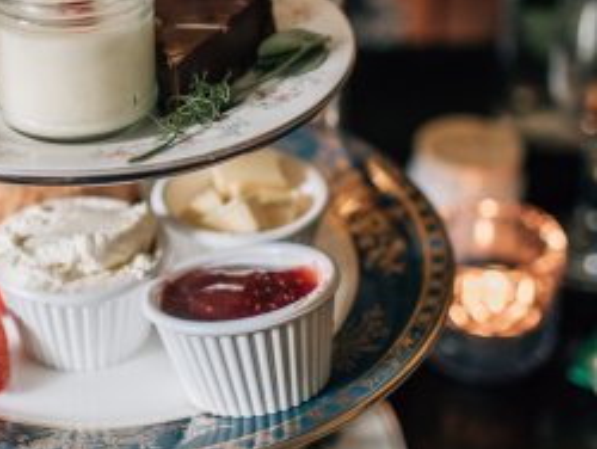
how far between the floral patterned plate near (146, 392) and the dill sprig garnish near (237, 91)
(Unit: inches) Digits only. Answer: 4.4
